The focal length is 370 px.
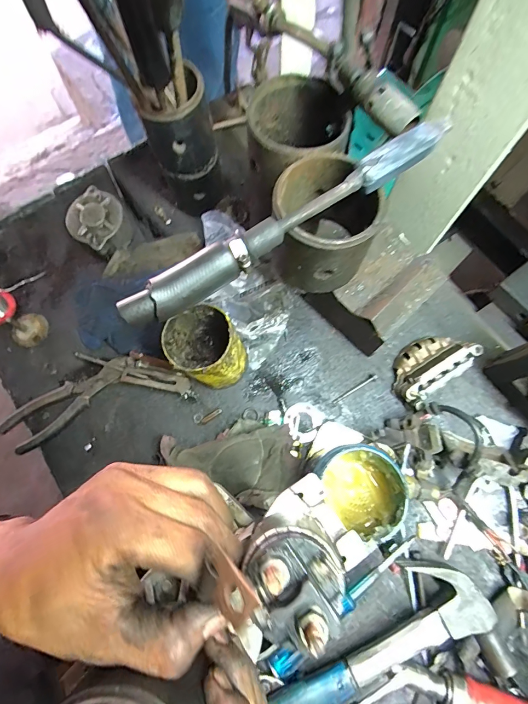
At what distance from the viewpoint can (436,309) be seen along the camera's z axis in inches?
20.10

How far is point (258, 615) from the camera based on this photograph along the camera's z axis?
179mm

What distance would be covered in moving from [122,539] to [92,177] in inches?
22.95

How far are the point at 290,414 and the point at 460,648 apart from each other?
294 millimetres

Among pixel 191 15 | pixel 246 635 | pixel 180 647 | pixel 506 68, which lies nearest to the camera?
pixel 180 647

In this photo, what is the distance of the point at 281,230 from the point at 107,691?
26.9 cm

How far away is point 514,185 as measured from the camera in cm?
79.5

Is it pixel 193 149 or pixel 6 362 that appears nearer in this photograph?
pixel 193 149

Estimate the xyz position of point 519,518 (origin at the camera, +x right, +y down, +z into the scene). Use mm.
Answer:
(291, 190, 420)

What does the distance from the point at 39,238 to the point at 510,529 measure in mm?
738

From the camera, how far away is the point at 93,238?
1.663 ft

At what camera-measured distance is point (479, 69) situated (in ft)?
1.445

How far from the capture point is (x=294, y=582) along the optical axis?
0.174m

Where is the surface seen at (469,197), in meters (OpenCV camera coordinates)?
(0.312, -0.234, 0.558)

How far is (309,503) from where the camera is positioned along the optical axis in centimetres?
26.6

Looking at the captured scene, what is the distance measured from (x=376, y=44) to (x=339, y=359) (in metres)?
1.884

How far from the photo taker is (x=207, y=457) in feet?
1.394

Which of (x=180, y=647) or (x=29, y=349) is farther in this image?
(x=29, y=349)

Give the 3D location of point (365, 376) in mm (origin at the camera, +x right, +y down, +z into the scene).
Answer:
(131, 32, 478)

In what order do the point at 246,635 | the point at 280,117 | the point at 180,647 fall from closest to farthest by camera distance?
the point at 180,647
the point at 246,635
the point at 280,117

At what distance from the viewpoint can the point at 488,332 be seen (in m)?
0.487

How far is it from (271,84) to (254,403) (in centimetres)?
33.6

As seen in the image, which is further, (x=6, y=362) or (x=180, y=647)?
(x=6, y=362)
